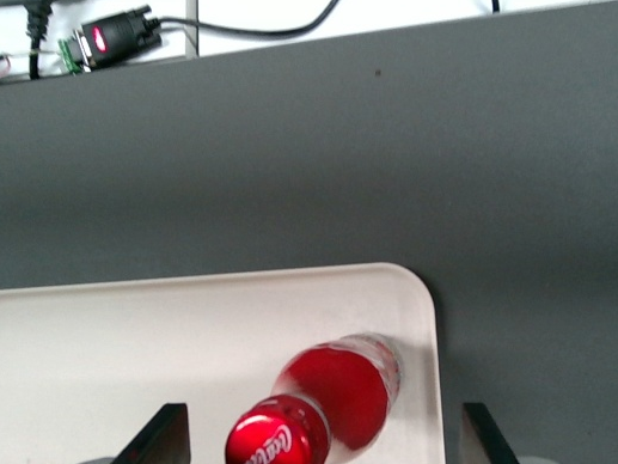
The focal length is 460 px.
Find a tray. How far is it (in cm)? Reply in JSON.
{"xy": [68, 367], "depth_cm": 34.7}
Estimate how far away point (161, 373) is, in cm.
33.4
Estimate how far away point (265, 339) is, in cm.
32.5
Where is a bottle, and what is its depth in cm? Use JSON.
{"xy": [264, 439], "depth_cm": 13.2}
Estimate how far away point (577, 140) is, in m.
0.31
